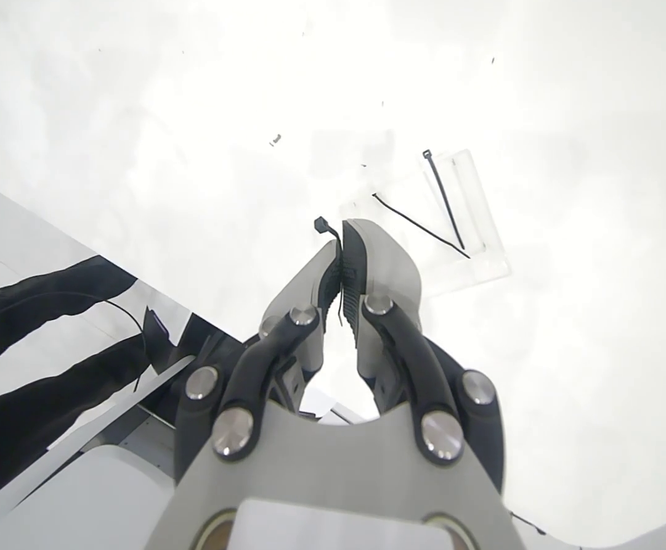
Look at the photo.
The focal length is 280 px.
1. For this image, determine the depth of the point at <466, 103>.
Approx. 7.2in.
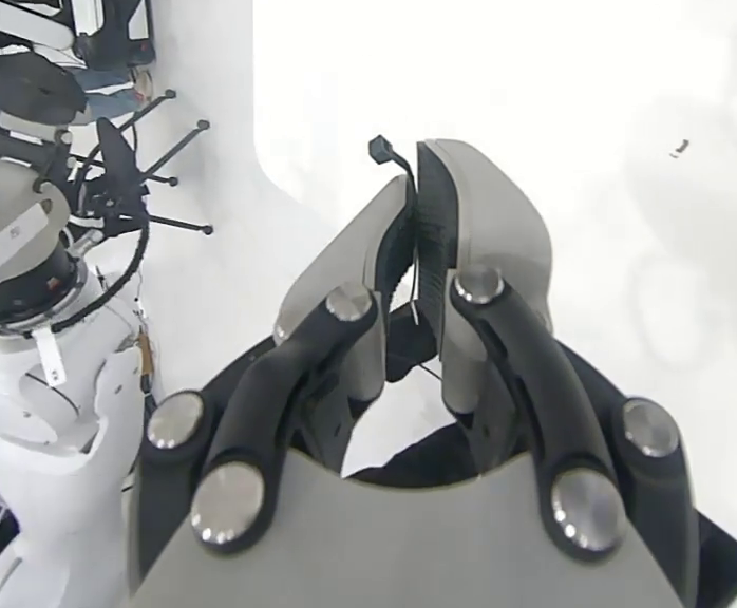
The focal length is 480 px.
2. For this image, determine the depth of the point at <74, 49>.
Approx. 98.7in.
